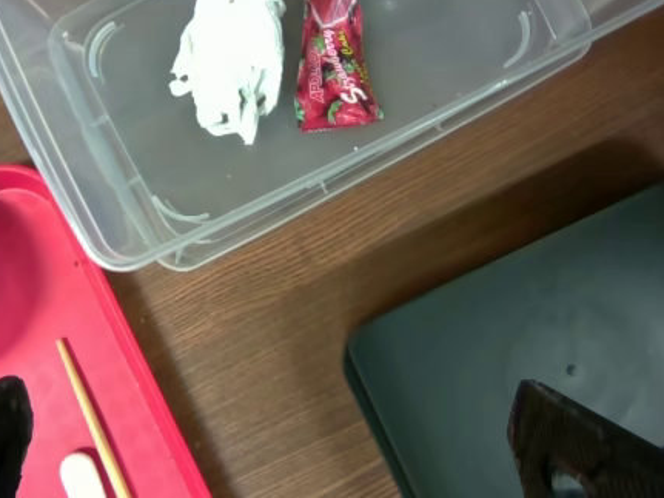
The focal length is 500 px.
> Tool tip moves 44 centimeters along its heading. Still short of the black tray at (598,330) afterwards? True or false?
false
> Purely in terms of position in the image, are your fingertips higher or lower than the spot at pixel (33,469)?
In the image, the fingertips appear higher than the spot at pixel (33,469).
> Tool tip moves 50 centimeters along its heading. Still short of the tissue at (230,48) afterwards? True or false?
false
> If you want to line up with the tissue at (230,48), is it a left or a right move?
In the photo, the tissue at (230,48) is found to the left of the gripper.
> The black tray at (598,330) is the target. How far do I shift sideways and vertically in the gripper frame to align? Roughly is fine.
The sideways and vertical offset from the gripper's axis to the black tray at (598,330) is 21 centimeters to the right and 12 centimeters down.
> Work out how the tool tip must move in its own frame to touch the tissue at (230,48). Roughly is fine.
The fingertips will meet the tissue at (230,48) after a gripper-frame move of 3 centimeters to the left, 4 centimeters up and 24 centimeters forward.
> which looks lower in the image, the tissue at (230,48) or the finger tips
The finger tips are lower in the image.
